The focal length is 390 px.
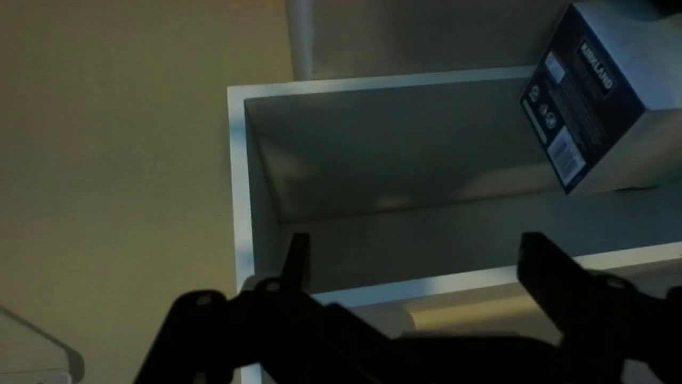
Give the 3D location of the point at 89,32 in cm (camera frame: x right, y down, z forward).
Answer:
(-52.4, -33.4, 80.8)

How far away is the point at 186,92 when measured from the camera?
77.5 centimetres

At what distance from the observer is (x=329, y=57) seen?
316 mm

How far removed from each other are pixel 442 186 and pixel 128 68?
0.66m

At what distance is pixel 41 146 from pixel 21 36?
0.26m

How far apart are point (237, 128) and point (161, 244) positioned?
444 mm

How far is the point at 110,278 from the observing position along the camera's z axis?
65.4 cm

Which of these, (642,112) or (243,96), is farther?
(243,96)

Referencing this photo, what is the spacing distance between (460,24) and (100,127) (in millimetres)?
702

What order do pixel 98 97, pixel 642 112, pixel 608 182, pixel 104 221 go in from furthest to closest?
pixel 98 97
pixel 104 221
pixel 608 182
pixel 642 112

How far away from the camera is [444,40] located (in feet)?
1.03

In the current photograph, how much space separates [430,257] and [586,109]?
1.416 feet

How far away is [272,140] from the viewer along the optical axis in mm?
406

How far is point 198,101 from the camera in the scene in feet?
2.52

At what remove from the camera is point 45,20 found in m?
0.81

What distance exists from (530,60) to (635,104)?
126mm

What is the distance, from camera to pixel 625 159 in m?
0.29

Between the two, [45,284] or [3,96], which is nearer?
[45,284]

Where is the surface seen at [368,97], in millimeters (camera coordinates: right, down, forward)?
(23, -87, 355)

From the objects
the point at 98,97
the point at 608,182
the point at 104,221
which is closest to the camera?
the point at 608,182

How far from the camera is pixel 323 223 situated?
695 millimetres

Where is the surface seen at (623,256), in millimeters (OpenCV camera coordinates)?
(221, 50, 309)

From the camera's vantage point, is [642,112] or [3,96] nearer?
[642,112]
